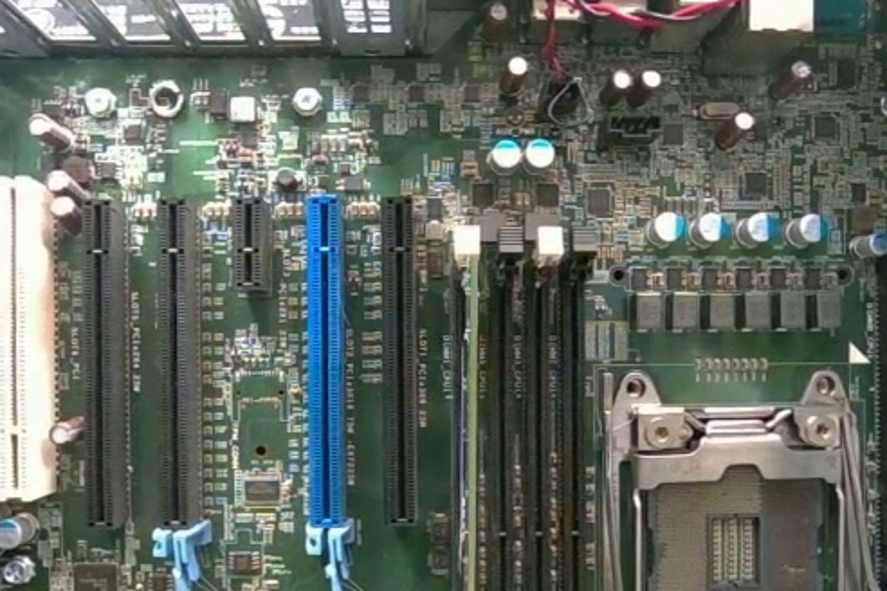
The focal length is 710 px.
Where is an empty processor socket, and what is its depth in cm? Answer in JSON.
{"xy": [732, 541], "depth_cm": 20.4}
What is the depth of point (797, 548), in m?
0.205
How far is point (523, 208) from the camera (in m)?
0.206
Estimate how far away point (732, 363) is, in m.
0.207
